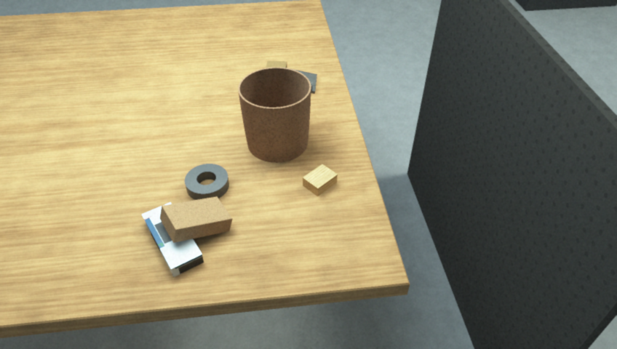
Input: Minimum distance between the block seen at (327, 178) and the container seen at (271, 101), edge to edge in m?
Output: 0.056
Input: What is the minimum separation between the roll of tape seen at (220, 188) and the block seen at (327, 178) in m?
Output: 0.124
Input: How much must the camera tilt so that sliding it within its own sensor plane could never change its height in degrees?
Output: 46
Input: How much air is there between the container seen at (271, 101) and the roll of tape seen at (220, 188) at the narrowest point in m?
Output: 0.067
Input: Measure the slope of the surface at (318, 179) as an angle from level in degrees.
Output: 0
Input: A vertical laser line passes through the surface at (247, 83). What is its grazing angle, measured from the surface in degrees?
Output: 1
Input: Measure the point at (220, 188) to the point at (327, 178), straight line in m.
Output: 0.175
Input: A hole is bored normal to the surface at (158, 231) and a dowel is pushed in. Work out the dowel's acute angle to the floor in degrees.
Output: 90
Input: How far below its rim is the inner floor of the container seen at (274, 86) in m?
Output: 0.115
